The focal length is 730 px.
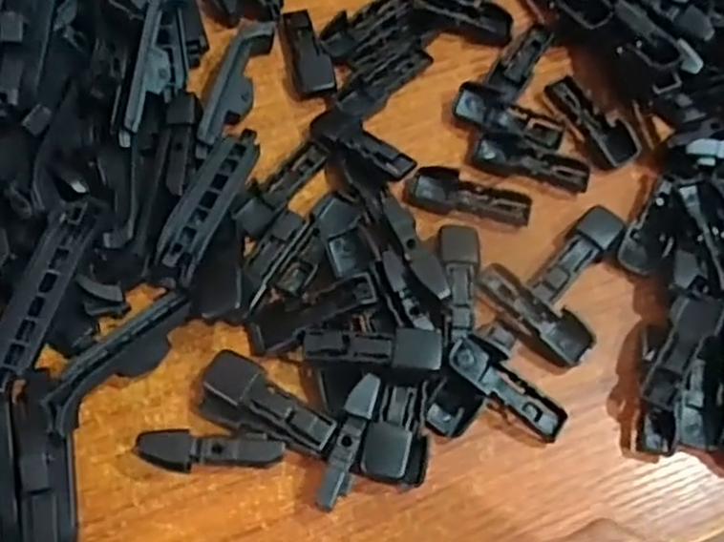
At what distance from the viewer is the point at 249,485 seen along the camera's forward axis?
264 mm

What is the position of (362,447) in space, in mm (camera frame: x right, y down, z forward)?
(0, 62, 257)

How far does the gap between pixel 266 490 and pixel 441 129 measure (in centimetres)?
17.6

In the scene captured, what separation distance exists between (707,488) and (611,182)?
0.437ft

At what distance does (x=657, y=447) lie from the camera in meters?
0.274

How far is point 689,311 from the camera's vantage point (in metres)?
0.288

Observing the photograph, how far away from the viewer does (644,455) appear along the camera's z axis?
27.4cm

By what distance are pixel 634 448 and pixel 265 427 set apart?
0.456ft

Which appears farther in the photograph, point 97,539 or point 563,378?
point 563,378

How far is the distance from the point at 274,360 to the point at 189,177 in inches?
3.28

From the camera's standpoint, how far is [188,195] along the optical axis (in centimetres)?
29.5

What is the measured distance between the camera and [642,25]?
1.097ft

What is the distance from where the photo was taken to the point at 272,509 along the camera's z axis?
0.260m

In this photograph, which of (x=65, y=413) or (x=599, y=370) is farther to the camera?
(x=599, y=370)

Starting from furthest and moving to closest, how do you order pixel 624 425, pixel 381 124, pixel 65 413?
pixel 381 124 > pixel 624 425 > pixel 65 413

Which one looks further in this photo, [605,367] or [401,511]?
[605,367]

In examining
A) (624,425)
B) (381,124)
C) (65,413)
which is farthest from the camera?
(381,124)

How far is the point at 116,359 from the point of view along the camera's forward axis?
26.4 centimetres

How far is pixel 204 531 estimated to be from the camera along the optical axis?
256mm

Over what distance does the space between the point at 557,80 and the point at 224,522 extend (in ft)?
0.797

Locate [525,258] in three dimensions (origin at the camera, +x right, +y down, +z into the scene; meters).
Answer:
(0.069, -0.005, 0.309)

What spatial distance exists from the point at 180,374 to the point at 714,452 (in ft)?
0.670

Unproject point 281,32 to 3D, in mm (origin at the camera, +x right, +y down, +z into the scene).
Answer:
(-38, -113, 347)
